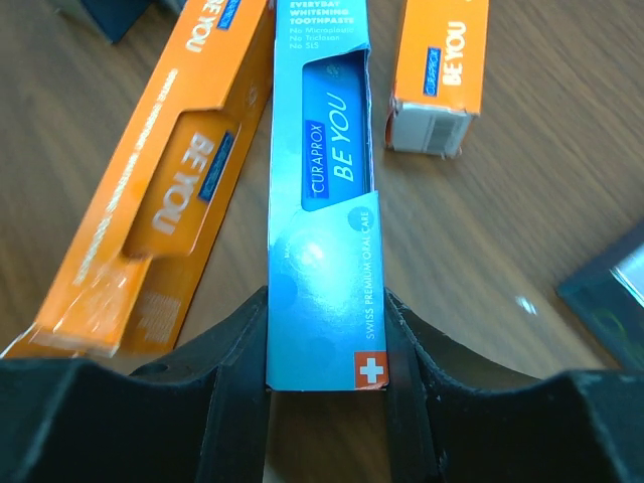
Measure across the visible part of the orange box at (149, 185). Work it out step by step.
Actual size ≈ 4.8 cm
Edge pixels: (110, 165), (221, 222)
Apparent size = √((221 - 110)² + (222 - 165)²) = 125 px
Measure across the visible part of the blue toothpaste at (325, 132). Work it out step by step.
Actual size ≈ 2.4 cm
Edge pixels: (303, 132), (364, 132)
Apparent size = 364 - 303 = 61 px
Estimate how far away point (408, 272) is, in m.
0.167
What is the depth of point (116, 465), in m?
0.044
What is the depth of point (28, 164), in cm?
19.0
